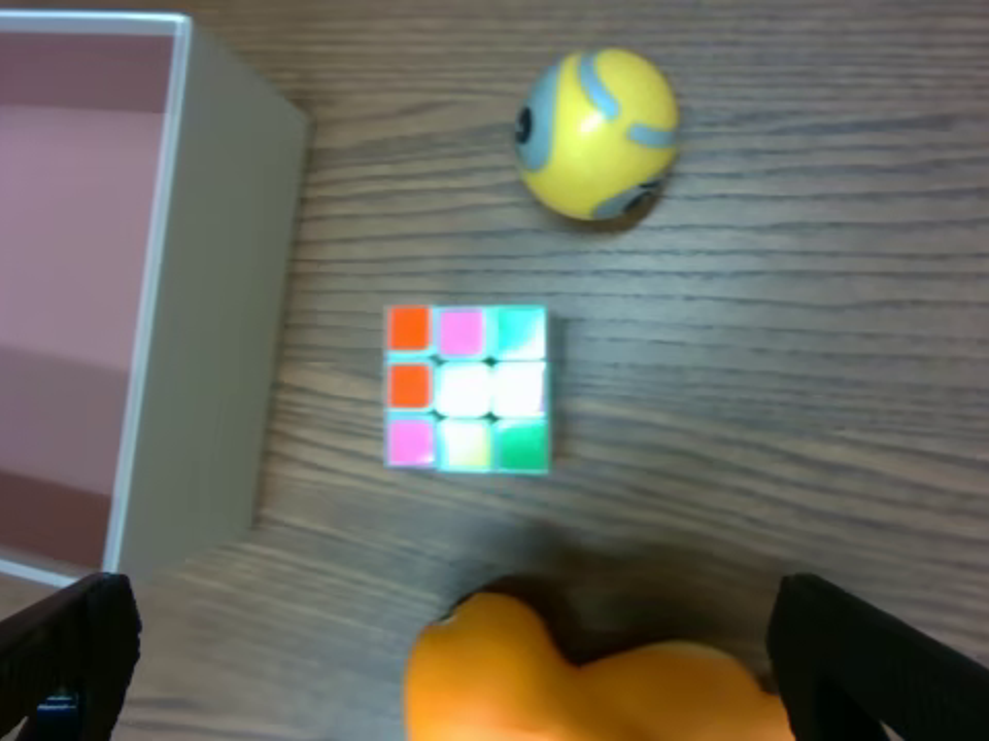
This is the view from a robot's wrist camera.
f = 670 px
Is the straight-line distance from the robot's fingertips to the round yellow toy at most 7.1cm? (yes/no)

No

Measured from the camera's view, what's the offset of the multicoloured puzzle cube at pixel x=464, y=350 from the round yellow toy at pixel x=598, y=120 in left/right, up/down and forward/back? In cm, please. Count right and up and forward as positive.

(-4.2, -7.3, 1.1)

